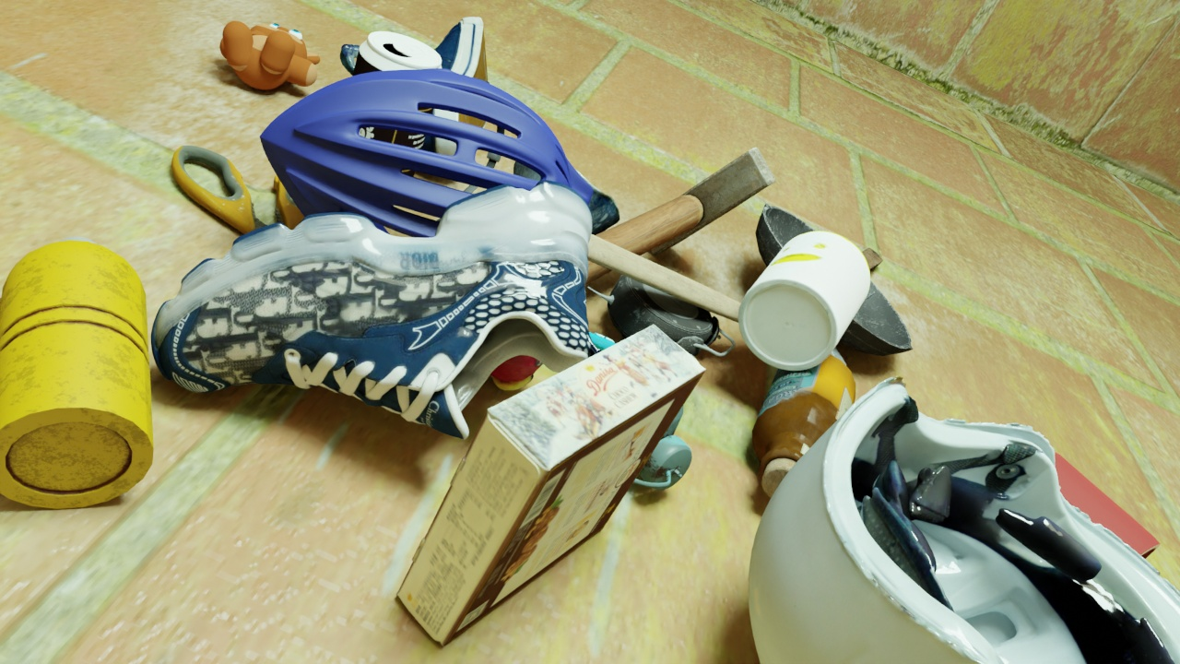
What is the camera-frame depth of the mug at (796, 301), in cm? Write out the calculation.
Edges: (851, 242), (759, 359)
Actual span across the line of sight ≈ 12.2 cm
Span in pixels = sqrt((851 - 759)^2 + (359 - 242)^2) = 149 px
Focal length ≈ 850 px
Distance from the camera = focal length * actual span / span in pixels = 850 * 12.2 / 149 = 69.6 cm
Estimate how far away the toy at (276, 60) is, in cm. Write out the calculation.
Edges: (219, 50), (320, 58)
Actual span across the line of sight ≈ 10.0 cm
Span in pixels = sqrt((320 - 219)^2 + (58 - 50)^2) = 101 px
Distance from the camera = focal length * actual span / span in pixels = 850 * 10.0 / 101 = 84.2 cm
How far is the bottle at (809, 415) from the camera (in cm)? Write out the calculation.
Edges: (850, 371), (758, 476)
Actual span across the line of sight ≈ 10.8 cm
Span in pixels = sqrt((850 - 758)^2 + (476 - 371)^2) = 140 px
Distance from the camera = focal length * actual span / span in pixels = 850 * 10.8 / 140 = 65.6 cm
